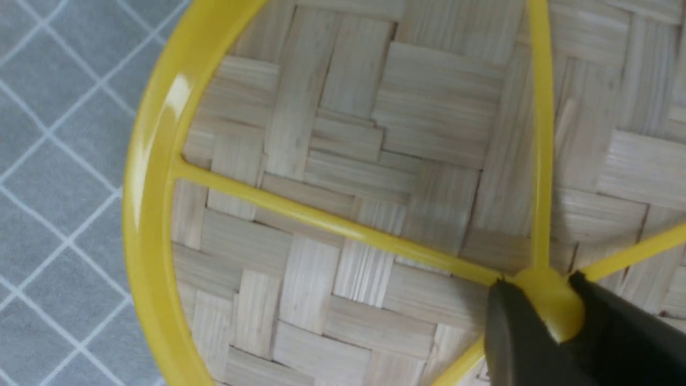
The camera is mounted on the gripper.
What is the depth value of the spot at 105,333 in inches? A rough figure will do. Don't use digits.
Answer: Eleven inches.
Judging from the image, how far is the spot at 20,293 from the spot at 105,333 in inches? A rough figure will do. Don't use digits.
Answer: Two inches.
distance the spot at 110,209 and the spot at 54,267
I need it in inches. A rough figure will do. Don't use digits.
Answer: Two inches.
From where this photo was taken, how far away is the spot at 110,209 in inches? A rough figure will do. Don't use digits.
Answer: Eleven inches.
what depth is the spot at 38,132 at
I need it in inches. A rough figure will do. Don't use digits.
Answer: Eleven inches.
